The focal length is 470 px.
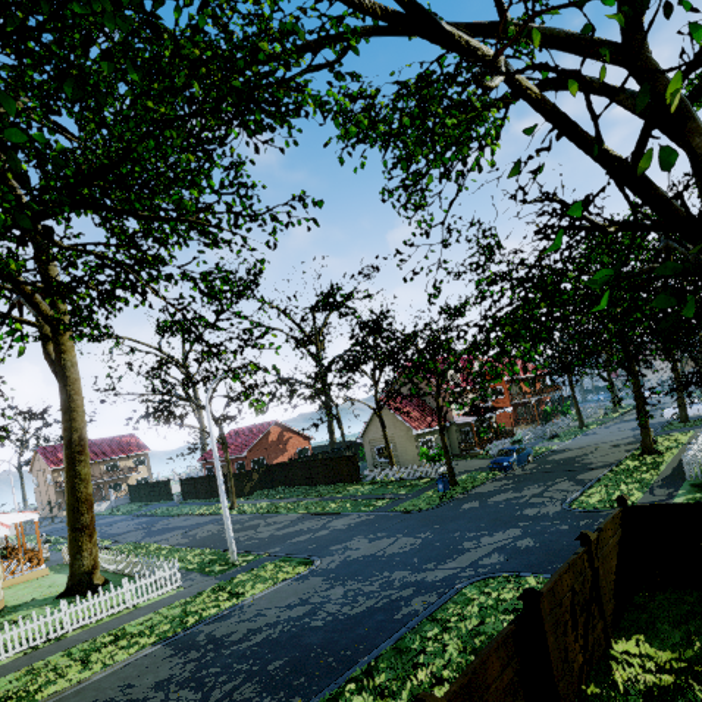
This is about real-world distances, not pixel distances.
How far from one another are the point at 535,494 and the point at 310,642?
1531 centimetres

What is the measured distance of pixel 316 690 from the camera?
30.4 ft

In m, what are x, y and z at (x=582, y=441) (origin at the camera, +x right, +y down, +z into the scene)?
(19.78, 7.83, 38.31)

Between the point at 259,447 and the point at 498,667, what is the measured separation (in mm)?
52572

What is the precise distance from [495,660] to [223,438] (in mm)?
36489

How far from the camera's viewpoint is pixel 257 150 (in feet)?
35.5

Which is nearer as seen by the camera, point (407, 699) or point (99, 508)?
point (407, 699)

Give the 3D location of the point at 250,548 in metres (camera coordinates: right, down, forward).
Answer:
(-5.07, 10.17, 23.38)

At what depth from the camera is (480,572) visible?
45.5ft

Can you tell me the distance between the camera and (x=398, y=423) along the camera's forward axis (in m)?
40.0

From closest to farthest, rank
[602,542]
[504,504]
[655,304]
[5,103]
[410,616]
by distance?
[655,304]
[5,103]
[602,542]
[410,616]
[504,504]

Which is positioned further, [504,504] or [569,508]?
[504,504]

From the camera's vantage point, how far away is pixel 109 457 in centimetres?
7005

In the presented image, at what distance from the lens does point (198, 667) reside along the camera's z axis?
11.4m

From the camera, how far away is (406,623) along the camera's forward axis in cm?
1149

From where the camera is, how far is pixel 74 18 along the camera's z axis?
40.8ft

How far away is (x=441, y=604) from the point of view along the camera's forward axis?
39.7 feet

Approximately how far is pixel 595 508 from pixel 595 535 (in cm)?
1105

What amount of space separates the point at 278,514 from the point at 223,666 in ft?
69.0

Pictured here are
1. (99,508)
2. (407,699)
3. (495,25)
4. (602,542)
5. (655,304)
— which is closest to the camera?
(655,304)

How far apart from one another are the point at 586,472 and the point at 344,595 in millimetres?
17811

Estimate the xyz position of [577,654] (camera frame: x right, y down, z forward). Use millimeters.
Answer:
(3902, 5221, 7355)

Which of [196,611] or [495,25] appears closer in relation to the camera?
[495,25]
